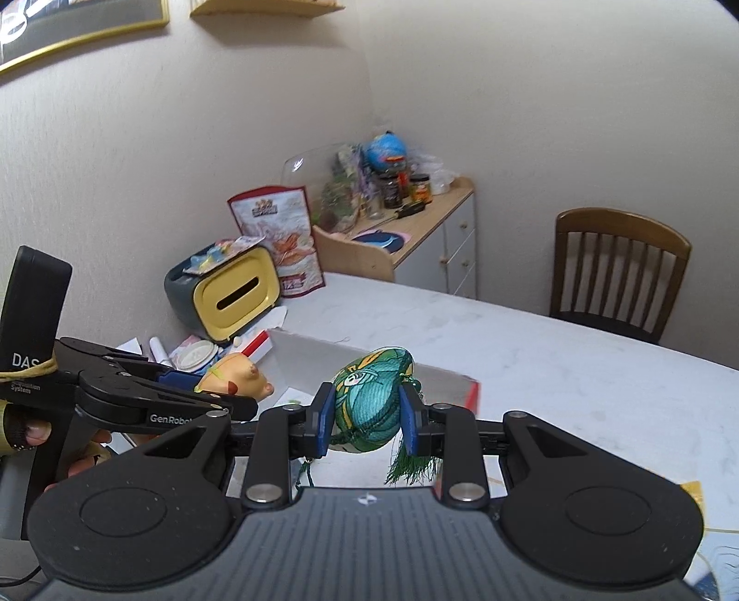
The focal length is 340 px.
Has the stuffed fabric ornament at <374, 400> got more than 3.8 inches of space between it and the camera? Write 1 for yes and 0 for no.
1
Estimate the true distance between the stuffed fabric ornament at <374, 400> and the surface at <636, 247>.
The straight-line distance between the stuffed fabric ornament at <374, 400> and the surface at <636, 247> is 42 inches.
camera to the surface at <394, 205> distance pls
In this image, the depth of the surface at <394, 205> is roughly 39 inches.
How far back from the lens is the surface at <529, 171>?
The distance between the lens and the surface at <529, 171> is 37 inches.
